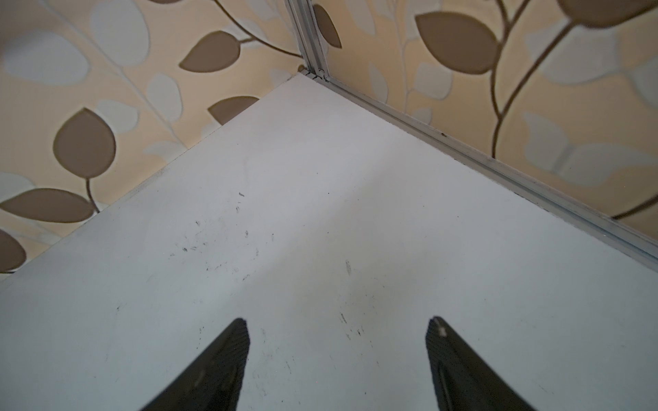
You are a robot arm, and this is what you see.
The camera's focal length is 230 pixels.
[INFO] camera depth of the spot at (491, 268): 19.8 centimetres
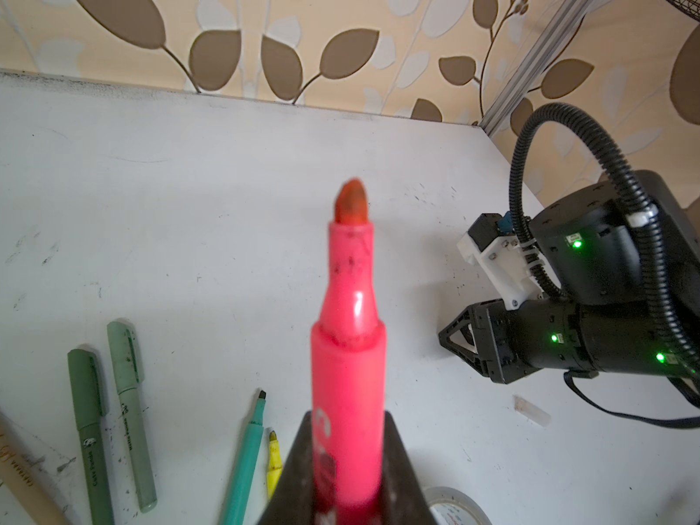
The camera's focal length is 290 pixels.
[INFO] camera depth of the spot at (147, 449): 21.8 centimetres
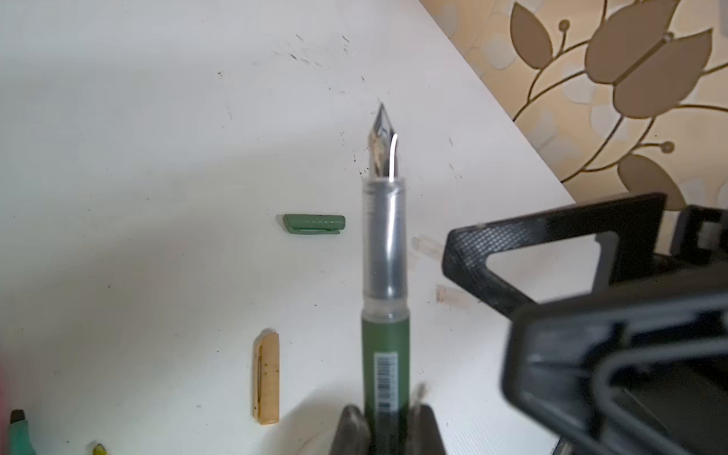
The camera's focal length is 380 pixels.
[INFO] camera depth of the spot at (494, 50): 66.4 centimetres
